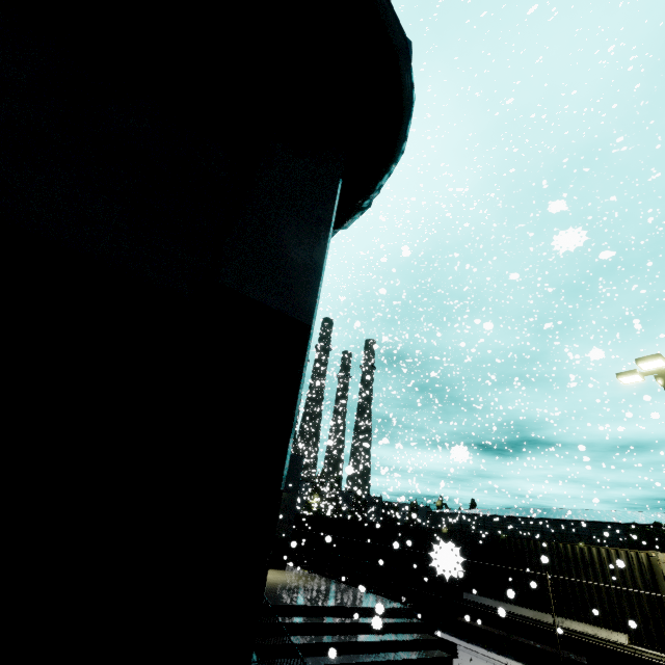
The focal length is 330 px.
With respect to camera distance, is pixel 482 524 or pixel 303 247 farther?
pixel 482 524

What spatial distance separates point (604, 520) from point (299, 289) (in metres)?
50.6

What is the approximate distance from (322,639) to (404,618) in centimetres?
375

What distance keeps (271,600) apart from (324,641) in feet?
5.86

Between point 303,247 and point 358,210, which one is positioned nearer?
point 303,247

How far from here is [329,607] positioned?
9633 millimetres

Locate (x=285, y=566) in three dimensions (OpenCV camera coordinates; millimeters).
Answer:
(-2172, 10763, 15273)

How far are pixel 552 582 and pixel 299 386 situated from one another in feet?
49.2

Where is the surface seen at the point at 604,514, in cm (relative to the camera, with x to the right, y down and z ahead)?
(3381, 2269, 4138)

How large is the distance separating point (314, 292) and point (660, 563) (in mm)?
15153

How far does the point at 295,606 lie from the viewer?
9.12 m

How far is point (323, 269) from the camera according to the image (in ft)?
11.2

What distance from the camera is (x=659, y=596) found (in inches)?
411

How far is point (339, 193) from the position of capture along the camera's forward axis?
13.8 ft

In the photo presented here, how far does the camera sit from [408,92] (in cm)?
454

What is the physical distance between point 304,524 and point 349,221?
2759 centimetres

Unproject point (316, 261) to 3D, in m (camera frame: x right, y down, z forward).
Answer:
(-0.16, -0.72, 3.38)

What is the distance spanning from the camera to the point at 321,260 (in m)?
3.43

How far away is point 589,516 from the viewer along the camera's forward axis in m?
40.1

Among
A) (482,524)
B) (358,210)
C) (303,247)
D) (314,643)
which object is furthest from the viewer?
(482,524)

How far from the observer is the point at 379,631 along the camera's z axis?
973 cm

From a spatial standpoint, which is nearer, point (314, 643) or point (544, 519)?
point (314, 643)

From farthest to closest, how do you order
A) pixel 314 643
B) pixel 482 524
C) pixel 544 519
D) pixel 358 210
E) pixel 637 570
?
1. pixel 482 524
2. pixel 544 519
3. pixel 637 570
4. pixel 314 643
5. pixel 358 210
